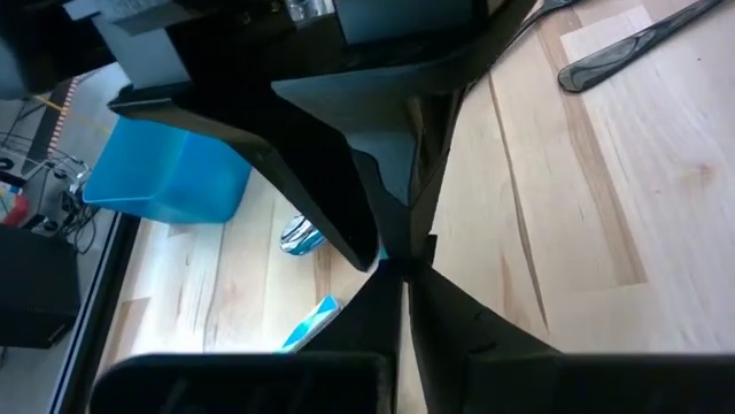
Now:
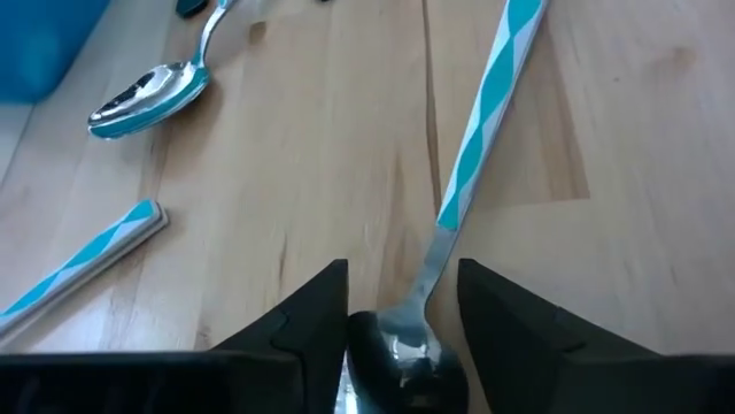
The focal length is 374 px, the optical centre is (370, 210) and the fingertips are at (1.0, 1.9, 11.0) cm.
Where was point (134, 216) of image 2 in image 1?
[324, 308]
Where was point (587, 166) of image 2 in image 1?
[643, 258]
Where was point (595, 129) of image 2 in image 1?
[646, 230]
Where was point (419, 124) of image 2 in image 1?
[515, 234]
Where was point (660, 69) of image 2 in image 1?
[691, 181]
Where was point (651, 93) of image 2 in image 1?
[686, 200]
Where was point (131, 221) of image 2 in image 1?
[322, 311]
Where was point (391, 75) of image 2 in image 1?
[487, 197]
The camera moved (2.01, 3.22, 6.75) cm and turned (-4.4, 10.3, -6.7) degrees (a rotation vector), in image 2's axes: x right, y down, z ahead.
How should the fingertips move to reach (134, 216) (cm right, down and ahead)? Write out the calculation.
Match in image 1: (324, 308)
Lens distortion: small
With the camera's turn undone = (324, 308) rotated by (4.4, -10.3, 6.7) degrees = (245, 271)
Parallax in x = 245 − 134 = 111 px
Pixels from centre = 245 − 370 = -125 px
Depth = (focal length × move right − pixels from centre × move ahead) / parallax = (374 × 2.01 − (-125) × 6.75) / 111 = (751.74 − (-843.75)) / 111 = 1595.49 / 111 = 14.4 cm
Right of the camera = (x − centre x) × depth / focal length = (134 − 370) × 14.4 / 374 = -9.1 cm
Down from the camera = (y − centre y) × depth / focal length = (216 − 210) × 14.4 / 374 = 0.2 cm
From the fingertips = (right, down, depth) − fingertips = (-9.1, 0.2, 14.4) − (1.0, 1.9, 11.0) = (-10.1, -1.7, 3.4) cm
Is that point where the fingertips would close? no
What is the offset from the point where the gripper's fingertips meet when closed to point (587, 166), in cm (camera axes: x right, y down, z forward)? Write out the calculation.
Match in image 1: (643, 258)
Lens distortion: small
With the camera's turn undone = (643, 258) rotated by (4.4, -10.3, 6.7) degrees = (544, 250)
Parallax in y = 250 − 166 = 84 px
Pixels from centre = 250 − 210 = 40 px
Depth = (focal length × move down − pixels from centre × move ahead) / parallax = (374 × 3.22 − 40 × 6.75) / 84 = (1204.28 − 270) / 84 = 934.28 / 84 = 11.1 cm
Right of the camera = (x − centre x) × depth / focal length = (587 − 370) × 11.1 / 374 = 6.4 cm
Down from the camera = (y − centre y) × depth / focal length = (166 − 210) × 11.1 / 374 = -1.3 cm
From the fingertips = (right, down, depth) − fingertips = (6.4, -1.3, 11.1) − (1.0, 1.9, 11.0) = (5.4, -3.2, 0.1) cm
Is that point where the fingertips would close? no
